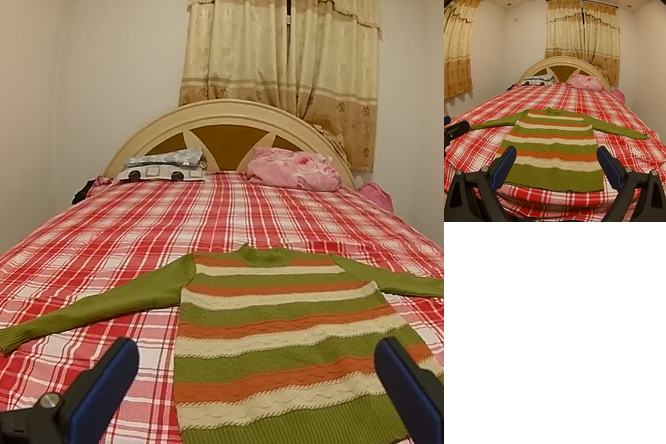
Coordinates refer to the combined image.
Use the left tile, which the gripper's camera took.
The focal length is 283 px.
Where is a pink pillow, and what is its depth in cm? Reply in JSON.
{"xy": [295, 171], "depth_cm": 146.6}
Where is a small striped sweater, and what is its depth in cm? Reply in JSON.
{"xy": [286, 346], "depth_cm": 39.2}
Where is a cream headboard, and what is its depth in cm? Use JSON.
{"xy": [225, 129], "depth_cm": 165.7}
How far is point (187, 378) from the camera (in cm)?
32.8
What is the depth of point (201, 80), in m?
1.55
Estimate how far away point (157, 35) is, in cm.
139.6
